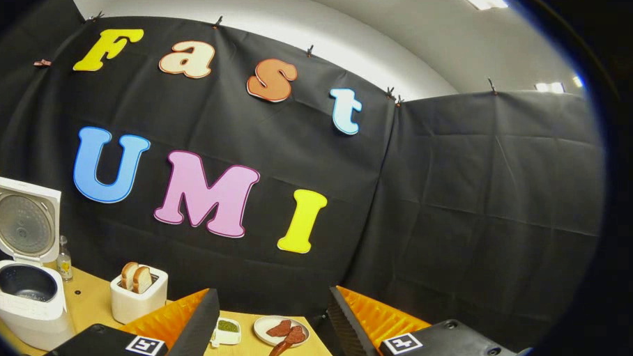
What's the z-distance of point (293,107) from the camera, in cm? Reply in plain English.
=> From the lens, point (293,107) is about 92.9 cm away.
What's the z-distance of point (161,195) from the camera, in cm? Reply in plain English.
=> From the lens, point (161,195) is about 66.8 cm away.
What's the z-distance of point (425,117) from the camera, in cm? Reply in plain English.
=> From the lens, point (425,117) is about 106.0 cm away.
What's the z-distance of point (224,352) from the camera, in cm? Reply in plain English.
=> From the lens, point (224,352) is about 39.7 cm away.
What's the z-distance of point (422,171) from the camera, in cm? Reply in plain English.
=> From the lens, point (422,171) is about 97.7 cm away.
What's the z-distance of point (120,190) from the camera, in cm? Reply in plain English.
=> From the lens, point (120,190) is about 58.6 cm away.
